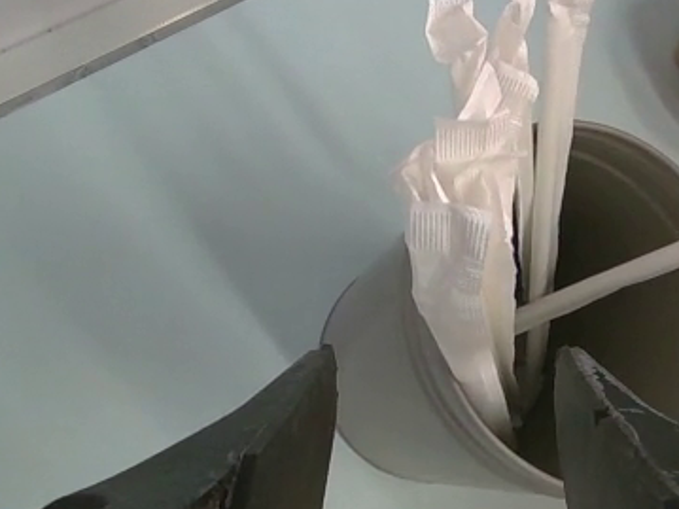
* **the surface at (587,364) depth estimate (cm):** 13.1
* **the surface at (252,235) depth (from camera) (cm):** 34.2
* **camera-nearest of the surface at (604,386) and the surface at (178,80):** surface at (604,386)
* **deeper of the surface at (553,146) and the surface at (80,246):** surface at (80,246)
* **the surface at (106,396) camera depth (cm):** 31.3
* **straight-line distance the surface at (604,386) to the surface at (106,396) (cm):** 24.2
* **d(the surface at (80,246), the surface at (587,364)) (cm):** 25.0
